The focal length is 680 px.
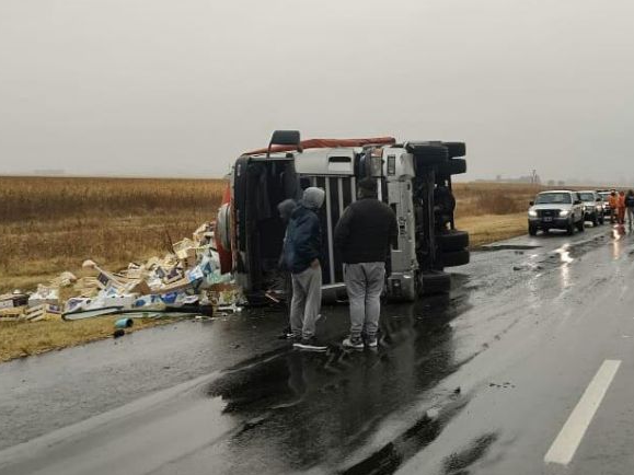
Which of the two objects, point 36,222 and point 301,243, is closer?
point 301,243

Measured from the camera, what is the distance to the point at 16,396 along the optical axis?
21.8 ft

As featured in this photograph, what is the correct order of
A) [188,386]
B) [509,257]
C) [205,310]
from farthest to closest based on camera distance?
1. [509,257]
2. [205,310]
3. [188,386]

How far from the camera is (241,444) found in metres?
5.04

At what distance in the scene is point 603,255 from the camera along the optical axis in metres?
18.2

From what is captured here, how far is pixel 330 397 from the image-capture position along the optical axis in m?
6.14

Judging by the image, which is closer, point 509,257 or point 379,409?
point 379,409

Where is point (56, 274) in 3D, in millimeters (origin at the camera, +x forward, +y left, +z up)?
(20727, 7988, -1124)

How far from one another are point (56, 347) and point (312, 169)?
4640 millimetres

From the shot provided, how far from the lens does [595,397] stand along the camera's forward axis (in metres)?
5.84

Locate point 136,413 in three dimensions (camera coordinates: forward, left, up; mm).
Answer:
(5950, 1586, -1542)

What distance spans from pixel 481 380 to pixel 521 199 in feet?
230

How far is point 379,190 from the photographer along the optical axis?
11.0m

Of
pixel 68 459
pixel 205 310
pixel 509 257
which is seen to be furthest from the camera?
pixel 509 257

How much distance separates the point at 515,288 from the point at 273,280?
449 centimetres

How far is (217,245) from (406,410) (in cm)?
742

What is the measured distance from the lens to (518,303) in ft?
35.9

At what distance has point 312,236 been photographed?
8.30 metres

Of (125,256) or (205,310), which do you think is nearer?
(205,310)

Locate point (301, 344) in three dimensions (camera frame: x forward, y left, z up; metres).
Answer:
(8.32, 0.19, -1.31)

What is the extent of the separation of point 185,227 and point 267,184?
21.7 m

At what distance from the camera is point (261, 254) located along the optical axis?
12.3 meters

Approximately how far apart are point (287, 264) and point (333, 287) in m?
3.02
